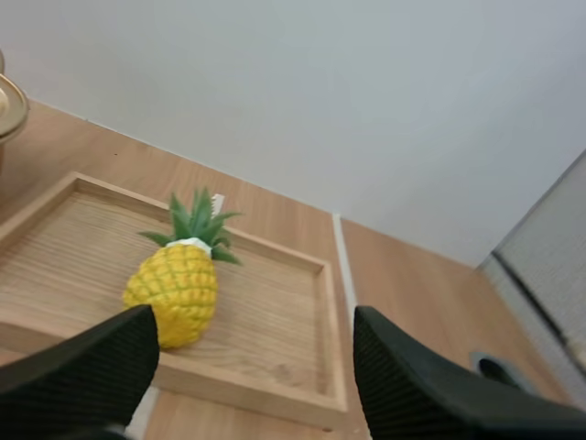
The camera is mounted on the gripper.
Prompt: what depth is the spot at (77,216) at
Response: 30.1 centimeters

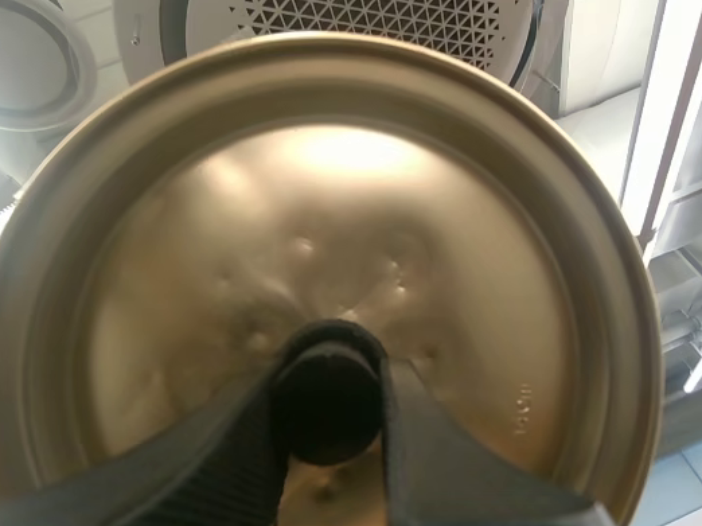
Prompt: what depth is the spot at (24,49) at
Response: 113.1 centimeters

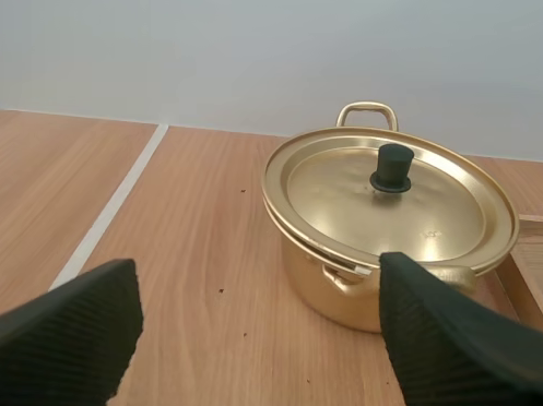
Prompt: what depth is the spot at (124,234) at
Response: 34.2 centimeters

